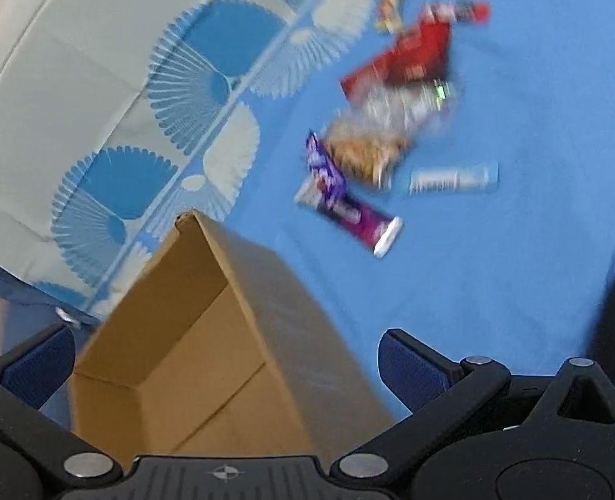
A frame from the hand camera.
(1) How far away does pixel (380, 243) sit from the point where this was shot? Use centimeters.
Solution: ~45.2 centimeters
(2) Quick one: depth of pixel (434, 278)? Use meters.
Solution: ~0.398 meters
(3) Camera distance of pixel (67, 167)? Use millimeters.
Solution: ~691 millimeters
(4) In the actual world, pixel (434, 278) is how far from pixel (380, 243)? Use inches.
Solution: ~2.9 inches
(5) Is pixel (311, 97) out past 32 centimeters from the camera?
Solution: yep
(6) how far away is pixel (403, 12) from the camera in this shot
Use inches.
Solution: ~21.2 inches
